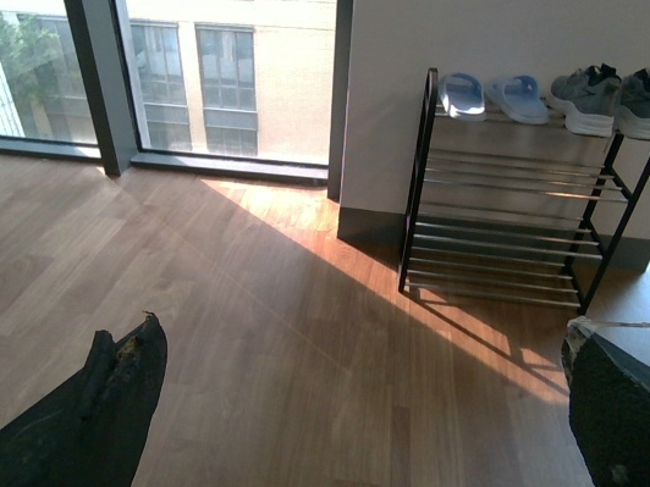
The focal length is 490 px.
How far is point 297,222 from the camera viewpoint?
1502 mm

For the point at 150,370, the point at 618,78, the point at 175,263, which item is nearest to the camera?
the point at 150,370

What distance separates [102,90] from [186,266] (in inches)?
28.86

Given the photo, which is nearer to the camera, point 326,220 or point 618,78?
point 618,78

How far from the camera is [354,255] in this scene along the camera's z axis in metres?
1.362

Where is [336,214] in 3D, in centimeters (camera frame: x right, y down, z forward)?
(3.6, -9.3, 154.7)

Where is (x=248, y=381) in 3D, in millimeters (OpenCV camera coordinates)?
(-155, 280, 995)

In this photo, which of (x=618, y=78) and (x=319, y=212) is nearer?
(x=618, y=78)

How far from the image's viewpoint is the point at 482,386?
39.21 inches

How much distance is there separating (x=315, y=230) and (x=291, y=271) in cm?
21.5

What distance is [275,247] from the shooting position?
4.564 feet

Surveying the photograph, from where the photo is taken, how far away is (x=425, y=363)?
40.96 inches

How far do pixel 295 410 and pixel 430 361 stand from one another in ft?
1.006

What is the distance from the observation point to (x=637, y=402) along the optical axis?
3.16 inches

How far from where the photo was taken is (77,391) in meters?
0.076

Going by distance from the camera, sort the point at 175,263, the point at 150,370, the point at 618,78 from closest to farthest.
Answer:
the point at 150,370, the point at 618,78, the point at 175,263

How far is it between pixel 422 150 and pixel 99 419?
3.607 feet

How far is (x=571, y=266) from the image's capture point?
131.3cm

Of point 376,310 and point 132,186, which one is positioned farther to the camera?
point 132,186

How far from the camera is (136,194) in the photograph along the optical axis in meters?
1.639

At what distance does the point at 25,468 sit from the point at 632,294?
1439 millimetres

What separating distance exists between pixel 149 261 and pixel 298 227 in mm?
440

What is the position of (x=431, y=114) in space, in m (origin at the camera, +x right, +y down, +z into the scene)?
(0.237, -0.287, 1.078)
